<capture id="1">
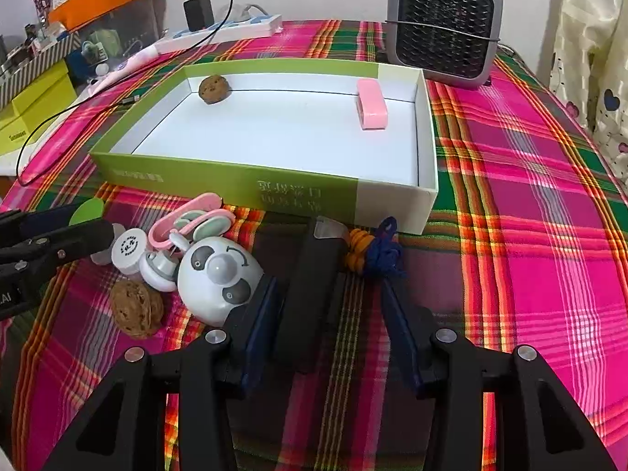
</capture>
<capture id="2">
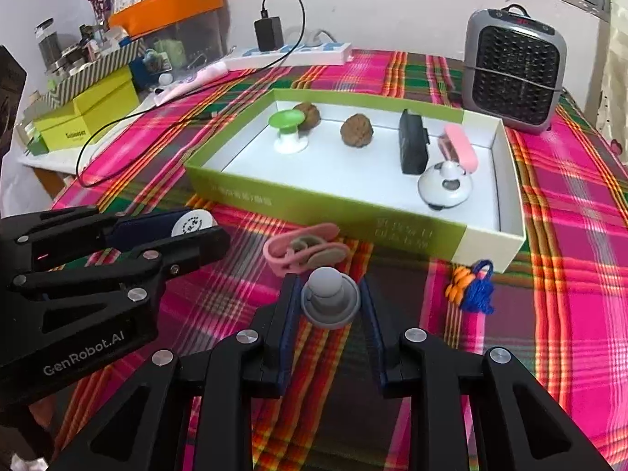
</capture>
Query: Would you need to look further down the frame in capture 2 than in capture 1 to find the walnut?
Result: no
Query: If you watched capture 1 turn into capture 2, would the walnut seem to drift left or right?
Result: right
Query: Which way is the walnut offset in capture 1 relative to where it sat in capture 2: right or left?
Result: left
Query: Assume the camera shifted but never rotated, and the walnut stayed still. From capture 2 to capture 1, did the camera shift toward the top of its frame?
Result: yes
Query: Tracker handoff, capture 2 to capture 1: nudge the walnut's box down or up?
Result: down
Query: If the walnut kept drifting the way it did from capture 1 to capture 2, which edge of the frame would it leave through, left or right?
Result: right
